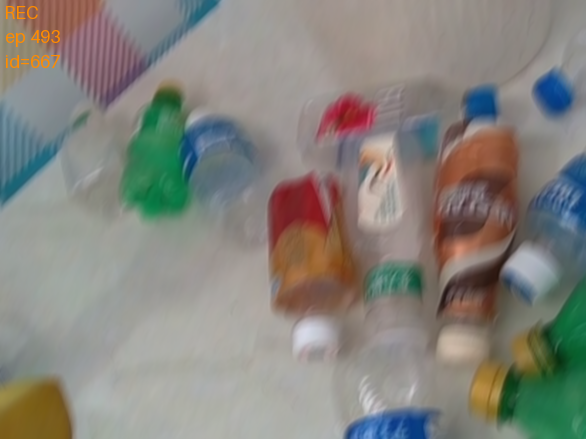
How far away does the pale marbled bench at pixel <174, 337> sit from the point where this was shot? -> Roughly 0.467 metres from the viewpoint.
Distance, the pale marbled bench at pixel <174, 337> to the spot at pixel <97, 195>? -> Looks like 0.177 metres.
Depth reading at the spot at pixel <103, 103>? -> Depth: 0.779 metres.
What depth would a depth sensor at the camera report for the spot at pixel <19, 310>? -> Approximately 0.566 metres.
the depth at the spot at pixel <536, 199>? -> It's roughly 0.338 metres from the lens.
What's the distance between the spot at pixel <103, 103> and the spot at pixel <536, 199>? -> I'd say 0.621 metres.
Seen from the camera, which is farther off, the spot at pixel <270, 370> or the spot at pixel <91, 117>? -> Looks like the spot at pixel <91, 117>.
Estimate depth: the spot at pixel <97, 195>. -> Somewhere near 0.558 metres.
